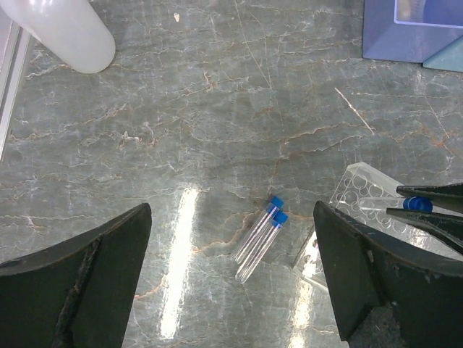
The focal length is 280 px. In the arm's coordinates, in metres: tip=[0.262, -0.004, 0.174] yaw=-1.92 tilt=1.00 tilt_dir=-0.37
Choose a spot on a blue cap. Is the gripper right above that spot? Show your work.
Blue cap: at (414, 203)
Where the gripper would land: (229, 210)
Gap right in the picture: about 0.133 m
Gap up in the picture: about 0.004 m
Picture right, in the arm's axes = (cos(yaw), sin(yaw)) = (cos(-1.92), sin(-1.92)) = (-0.342, -0.940)
Picture up, in the arm's axes = (-sin(yaw), cos(yaw)) = (0.940, -0.342)
Move = gap right * picture right + gap up * picture up = 0.133 * (-0.342, -0.940) + 0.004 * (0.940, -0.342) = (-0.042, -0.126) m
Target = tip + move = (0.262, -0.004) + (-0.042, -0.126) = (0.220, -0.130) m
Distance to move = sqrt((-0.042)^2 + (-0.126)^2) = 0.133 m
Lined up (within 0.02 m)? 0.133 >= 0.02, so no
